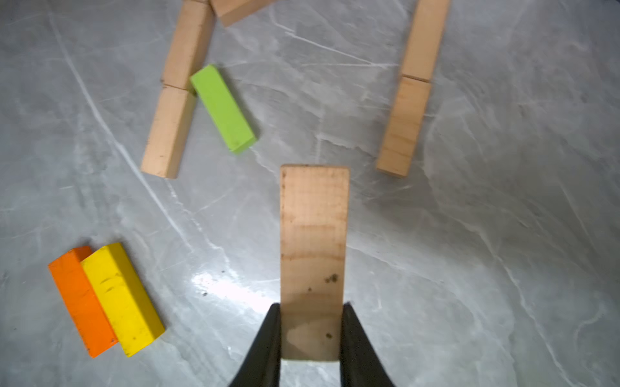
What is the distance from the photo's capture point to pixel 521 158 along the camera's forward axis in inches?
7.37

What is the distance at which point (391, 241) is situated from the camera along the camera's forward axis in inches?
7.54

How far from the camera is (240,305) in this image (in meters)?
0.198

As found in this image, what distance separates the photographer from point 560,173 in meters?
0.185

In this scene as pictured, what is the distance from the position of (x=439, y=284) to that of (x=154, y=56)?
13.07 inches

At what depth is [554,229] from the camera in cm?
18.4

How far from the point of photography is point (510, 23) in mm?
191

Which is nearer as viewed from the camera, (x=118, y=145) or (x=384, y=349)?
(x=384, y=349)

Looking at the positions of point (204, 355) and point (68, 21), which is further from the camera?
point (68, 21)

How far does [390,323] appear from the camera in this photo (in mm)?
190

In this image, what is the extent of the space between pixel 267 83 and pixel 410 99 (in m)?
0.128

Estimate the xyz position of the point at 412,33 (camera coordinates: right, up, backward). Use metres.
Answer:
(0.088, 0.126, -0.184)

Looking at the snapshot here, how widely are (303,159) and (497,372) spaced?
237 mm

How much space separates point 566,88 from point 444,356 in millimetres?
239

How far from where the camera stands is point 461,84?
19.3cm

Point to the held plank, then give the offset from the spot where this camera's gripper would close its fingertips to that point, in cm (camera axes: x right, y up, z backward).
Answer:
[314, 234], offset (0.2, 3.6, 1.1)

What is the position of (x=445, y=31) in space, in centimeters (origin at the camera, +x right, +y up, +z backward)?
(12.3, 13.5, -19.5)

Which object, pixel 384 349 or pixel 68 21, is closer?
pixel 384 349
